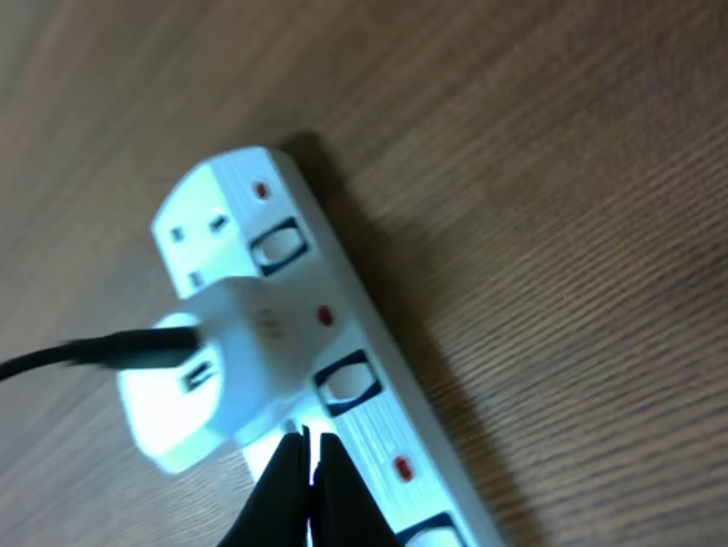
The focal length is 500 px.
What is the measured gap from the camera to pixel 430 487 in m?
0.152

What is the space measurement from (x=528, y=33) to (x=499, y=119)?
0.088 ft

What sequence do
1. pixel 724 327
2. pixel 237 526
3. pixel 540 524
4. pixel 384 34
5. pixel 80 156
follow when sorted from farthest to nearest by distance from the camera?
pixel 80 156 → pixel 384 34 → pixel 540 524 → pixel 724 327 → pixel 237 526

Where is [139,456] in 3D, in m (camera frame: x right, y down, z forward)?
(-0.119, 0.097, 0.253)

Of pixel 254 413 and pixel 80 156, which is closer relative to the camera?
pixel 254 413

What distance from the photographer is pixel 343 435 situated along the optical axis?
162 mm

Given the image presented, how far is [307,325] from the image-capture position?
17.0cm

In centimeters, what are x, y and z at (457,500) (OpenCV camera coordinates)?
(2.7, 6.7, 15.1)

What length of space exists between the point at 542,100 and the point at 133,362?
0.142 metres

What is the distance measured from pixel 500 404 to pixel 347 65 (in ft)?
0.439

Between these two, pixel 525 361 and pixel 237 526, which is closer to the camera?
pixel 237 526

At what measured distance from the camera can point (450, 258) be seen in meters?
0.170

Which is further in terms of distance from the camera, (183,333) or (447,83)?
(447,83)

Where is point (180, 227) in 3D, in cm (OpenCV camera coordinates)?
(-7.7, -1.9, 20.2)

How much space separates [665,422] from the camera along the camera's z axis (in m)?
0.140

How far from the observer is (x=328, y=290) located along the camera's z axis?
0.560 ft

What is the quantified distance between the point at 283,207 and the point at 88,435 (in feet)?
0.668

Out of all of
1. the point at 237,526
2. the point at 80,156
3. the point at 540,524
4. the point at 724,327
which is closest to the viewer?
the point at 237,526

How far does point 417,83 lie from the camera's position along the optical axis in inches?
6.96

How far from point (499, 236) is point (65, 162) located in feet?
0.889

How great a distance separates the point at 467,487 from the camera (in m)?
0.159

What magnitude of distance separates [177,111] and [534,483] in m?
0.221

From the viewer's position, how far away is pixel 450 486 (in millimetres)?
152
